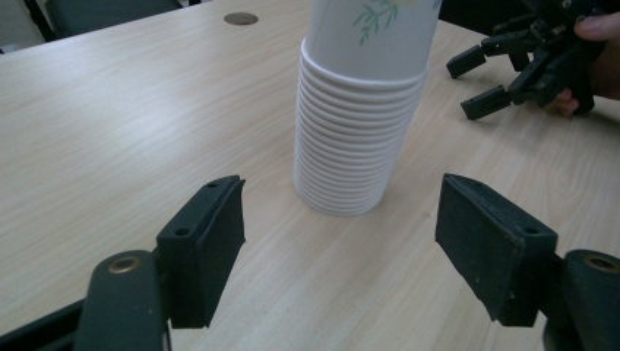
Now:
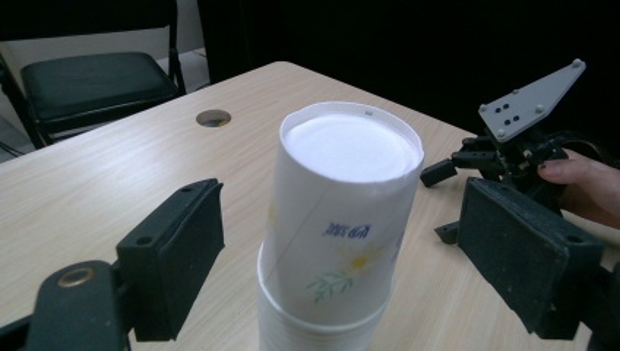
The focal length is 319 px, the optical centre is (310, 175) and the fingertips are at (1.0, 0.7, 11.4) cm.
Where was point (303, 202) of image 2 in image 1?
out of view
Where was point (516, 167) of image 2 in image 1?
[551, 32]
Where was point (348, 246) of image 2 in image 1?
out of view
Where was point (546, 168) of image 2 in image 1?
[584, 23]
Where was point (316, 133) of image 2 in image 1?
out of view
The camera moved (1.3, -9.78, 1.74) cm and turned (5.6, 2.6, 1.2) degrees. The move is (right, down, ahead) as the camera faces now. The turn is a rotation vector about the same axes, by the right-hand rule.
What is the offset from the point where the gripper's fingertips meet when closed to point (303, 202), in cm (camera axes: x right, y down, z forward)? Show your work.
Same point in image 1: out of view, so can't triangulate
Depth by eye: about 10.8 cm
Right of the camera = (x - centre x) * depth / focal length = (303 - 310) * 10.8 / 319 = -0.2 cm
Down from the camera = (y - centre y) * depth / focal length = (202 - 175) * 10.8 / 319 = 0.9 cm
From the fingertips = (right, down, depth) - fingertips = (-0.2, 0.9, 10.8) - (1.0, 0.7, 11.4) = (-1.2, 0.2, -0.6) cm
Is that point where the fingertips would close? yes
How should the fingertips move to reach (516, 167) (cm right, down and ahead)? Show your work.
Same point in image 1: (551, 32)
Lens distortion: small
Without the rotation = (551, 32) rotated by (-5.6, -2.6, -1.2) degrees = (518, 67)
Shift in y = 67 - 167 = -100 px
Pixels from centre = 67 - 175 = -108 px
Depth = (focal length * move down - pixels from centre * move ahead) / shift = (319 * (-9.78) - (-108) * 1.74) / (-100) = (-3119.82 - (-187.92)) / (-100) = -2931.9 / (-100) = 29.3 cm
Right of the camera: about 19.2 cm
Down from the camera: about -0.8 cm
From the fingertips = (right, down, depth) - fingertips = (19.2, -0.8, 29.3) - (1.0, 0.7, 11.4) = (18.2, -1.5, 17.9) cm
Is that point where the fingertips would close? no
